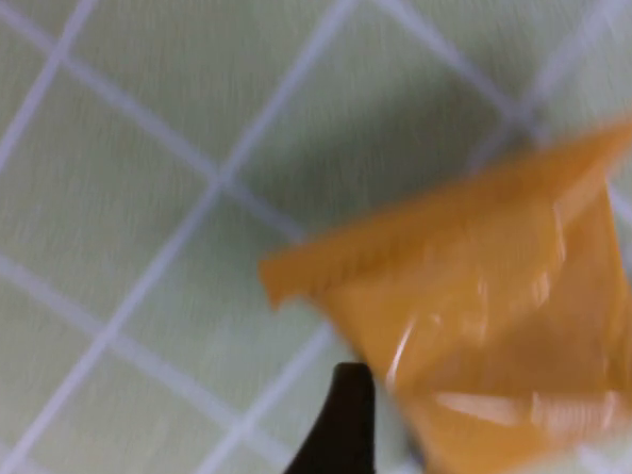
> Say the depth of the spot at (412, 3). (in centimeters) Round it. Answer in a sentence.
The spot at (412, 3) has a depth from the camera of 12 centimeters.
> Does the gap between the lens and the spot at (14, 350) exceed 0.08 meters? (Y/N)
Y
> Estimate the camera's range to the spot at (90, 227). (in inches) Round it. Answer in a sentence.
The spot at (90, 227) is at a depth of 5 inches.
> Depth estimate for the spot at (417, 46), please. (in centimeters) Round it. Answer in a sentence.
Along the camera's viewing axis, the spot at (417, 46) is 12 centimeters out.
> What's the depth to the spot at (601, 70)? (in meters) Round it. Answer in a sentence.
The spot at (601, 70) sits 0.12 meters from the camera.
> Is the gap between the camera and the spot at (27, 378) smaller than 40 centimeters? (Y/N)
Y
